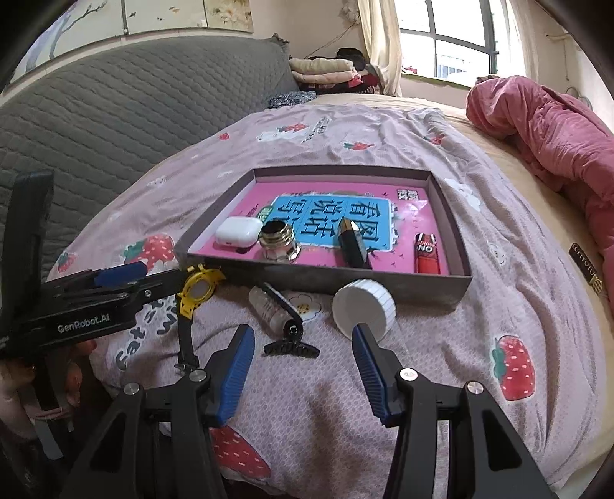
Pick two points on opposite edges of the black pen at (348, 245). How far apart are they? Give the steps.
Physical size ≈ 2.3 cm
Edge pixels: (340, 248), (363, 241)
Size in pixels = sqrt((363 - 340)^2 + (248 - 241)^2) = 24 px
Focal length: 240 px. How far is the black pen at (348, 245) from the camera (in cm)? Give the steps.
Depth = focal length * physical size / size in pixels = 240 * 2.3 / 24 = 23.0 cm
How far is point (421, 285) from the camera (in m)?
0.173
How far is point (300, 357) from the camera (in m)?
0.177
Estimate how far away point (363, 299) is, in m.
0.167
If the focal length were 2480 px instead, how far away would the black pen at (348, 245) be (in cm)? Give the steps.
Depth = focal length * physical size / size in pixels = 2480 * 2.3 / 24 = 237.7 cm
